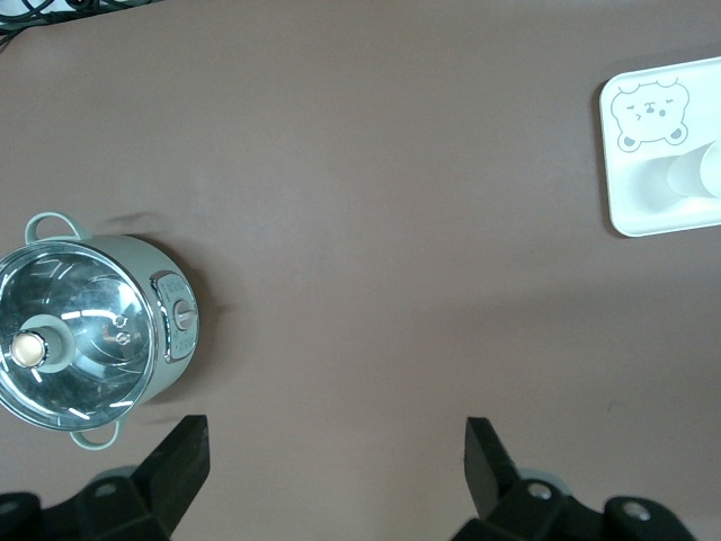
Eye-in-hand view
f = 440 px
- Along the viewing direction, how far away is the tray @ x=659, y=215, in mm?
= 607
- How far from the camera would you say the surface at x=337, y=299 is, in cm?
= 64.9
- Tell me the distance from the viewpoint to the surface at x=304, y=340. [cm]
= 65.8
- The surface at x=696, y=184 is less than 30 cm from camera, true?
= No.
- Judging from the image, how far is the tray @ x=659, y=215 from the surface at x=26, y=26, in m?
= 0.947
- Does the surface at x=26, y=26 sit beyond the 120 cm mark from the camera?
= No.
